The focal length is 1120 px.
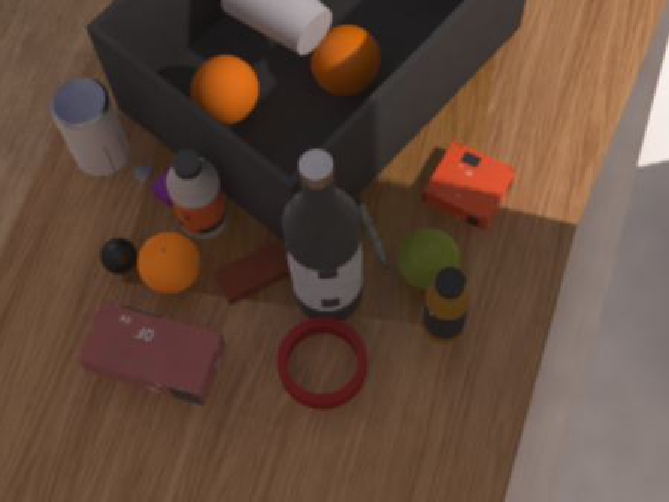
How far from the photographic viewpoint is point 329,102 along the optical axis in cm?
134.7

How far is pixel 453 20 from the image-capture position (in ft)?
3.899

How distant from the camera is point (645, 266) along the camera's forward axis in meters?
0.697

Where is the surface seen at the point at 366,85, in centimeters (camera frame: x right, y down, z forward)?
(3.7, -19.3, 132.1)

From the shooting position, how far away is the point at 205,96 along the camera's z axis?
1278 millimetres

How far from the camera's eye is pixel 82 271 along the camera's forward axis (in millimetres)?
1273

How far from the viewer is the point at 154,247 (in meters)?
1.214

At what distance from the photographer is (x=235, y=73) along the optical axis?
127.7 cm

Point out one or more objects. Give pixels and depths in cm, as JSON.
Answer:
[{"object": "ball", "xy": [118, 256], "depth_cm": 123.4}, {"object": "bottle", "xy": [323, 242], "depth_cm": 105.5}, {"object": "box", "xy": [468, 186], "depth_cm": 126.9}]

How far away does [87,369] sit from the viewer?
121.4cm
